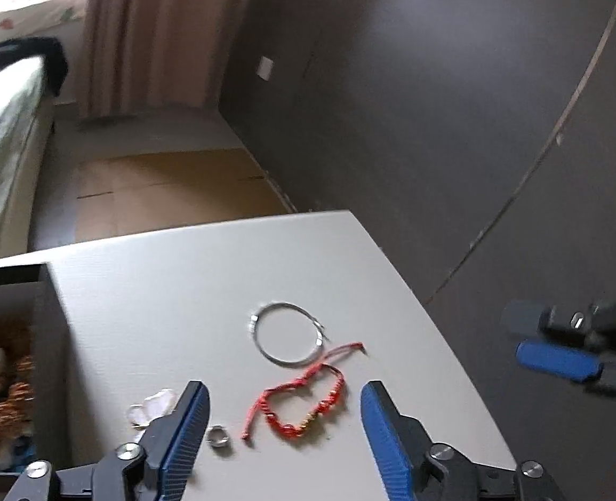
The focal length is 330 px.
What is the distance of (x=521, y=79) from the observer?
17.35 inches

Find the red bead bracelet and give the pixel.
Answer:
(305, 406)

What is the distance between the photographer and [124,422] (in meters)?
0.144

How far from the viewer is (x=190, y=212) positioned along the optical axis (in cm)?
95.1

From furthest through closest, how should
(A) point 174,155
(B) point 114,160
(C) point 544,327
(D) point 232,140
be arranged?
(D) point 232,140 → (A) point 174,155 → (B) point 114,160 → (C) point 544,327

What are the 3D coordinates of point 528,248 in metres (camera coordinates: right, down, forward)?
(0.388, -0.020, 0.486)

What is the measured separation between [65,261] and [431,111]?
682 mm

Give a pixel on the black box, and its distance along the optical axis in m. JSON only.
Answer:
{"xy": [49, 358], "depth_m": 0.120}

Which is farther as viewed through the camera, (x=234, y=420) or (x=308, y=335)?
(x=308, y=335)

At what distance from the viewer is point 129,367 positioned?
0.557 ft

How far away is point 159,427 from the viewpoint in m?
0.075

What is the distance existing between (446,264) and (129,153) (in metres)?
1.134

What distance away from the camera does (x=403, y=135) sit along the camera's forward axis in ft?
2.274

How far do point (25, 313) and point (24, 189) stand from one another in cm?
68.3

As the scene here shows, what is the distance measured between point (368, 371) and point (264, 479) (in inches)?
4.28

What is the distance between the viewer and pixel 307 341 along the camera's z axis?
0.227 meters

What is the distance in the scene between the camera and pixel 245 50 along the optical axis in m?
1.254

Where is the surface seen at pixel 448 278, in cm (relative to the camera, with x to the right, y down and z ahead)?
(29.2, 5.1, 63.9)

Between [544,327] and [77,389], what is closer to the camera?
[544,327]
